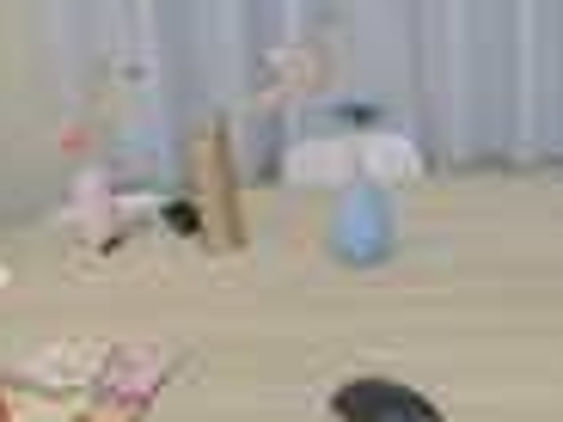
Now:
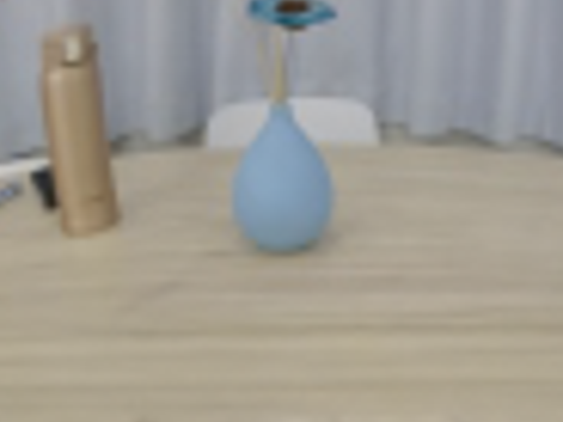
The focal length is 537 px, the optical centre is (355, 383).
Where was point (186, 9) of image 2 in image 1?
[257, 65]
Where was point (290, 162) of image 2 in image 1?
[365, 207]
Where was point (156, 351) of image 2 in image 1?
[296, 321]
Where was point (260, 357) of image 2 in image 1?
[357, 321]
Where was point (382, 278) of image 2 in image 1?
[425, 276]
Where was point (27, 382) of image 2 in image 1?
[219, 339]
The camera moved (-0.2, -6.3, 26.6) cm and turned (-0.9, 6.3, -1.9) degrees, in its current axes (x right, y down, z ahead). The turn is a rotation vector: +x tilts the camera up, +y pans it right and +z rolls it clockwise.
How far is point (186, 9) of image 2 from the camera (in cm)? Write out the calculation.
In image 1: (257, 65)
Lens distortion: too large to triangulate
Depth ≈ 86.1 cm
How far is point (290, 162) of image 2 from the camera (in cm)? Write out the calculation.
In image 1: (365, 207)
Lens distortion: too large to triangulate
Depth ≈ 39.5 cm
